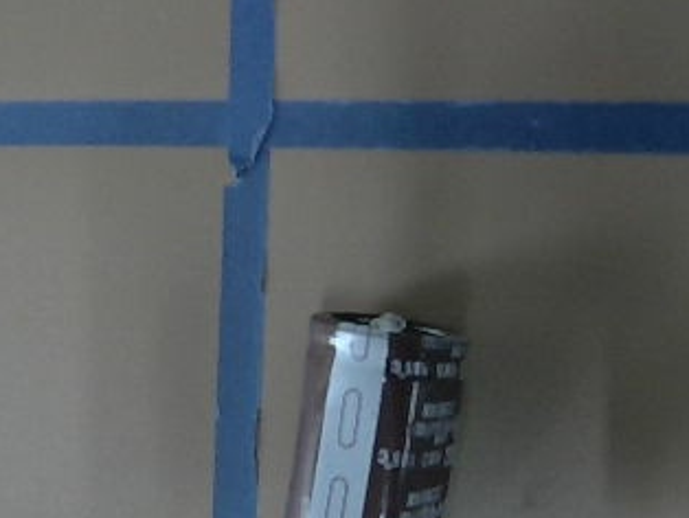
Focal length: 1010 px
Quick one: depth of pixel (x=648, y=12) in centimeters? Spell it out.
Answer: twenty centimetres
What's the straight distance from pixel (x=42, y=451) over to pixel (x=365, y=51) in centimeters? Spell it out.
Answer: eleven centimetres
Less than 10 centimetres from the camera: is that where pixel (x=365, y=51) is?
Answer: nope
